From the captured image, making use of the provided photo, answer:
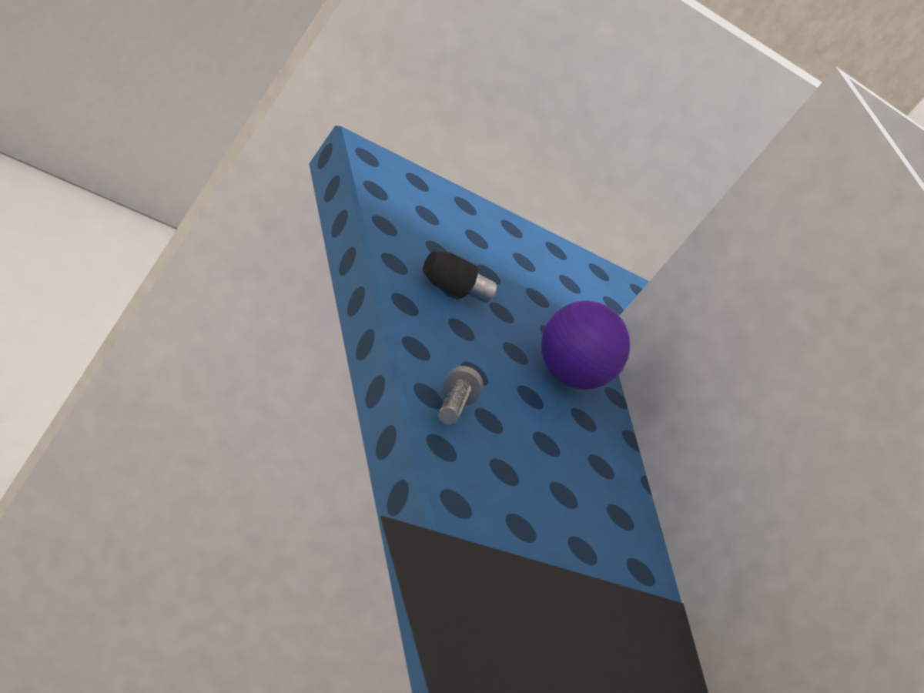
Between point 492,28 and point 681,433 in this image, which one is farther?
point 492,28

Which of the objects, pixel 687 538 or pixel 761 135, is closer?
pixel 687 538

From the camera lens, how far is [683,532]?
579mm

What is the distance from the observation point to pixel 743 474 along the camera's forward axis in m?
0.562

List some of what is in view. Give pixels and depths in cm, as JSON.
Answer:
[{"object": "ball", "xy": [585, 344], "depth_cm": 61.6}, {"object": "bolt", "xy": [460, 393], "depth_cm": 55.2}]

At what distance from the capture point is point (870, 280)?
1.799 ft

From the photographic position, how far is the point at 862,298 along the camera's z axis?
54.8 cm

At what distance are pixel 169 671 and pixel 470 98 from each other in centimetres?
50.7

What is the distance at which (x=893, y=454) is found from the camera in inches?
19.40

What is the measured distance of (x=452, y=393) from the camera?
55.1 centimetres

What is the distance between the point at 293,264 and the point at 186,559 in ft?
0.836

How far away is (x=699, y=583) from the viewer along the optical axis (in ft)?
1.820

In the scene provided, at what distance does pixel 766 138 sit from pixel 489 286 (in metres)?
0.281

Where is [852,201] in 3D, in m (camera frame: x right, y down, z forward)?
(0.160, -0.060, 0.583)

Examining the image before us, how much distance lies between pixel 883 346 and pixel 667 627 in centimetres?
13.3

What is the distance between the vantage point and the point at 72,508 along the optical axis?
924mm

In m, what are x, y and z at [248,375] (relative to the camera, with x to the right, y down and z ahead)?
(-0.133, 0.018, 0.882)

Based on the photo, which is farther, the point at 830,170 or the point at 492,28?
the point at 492,28
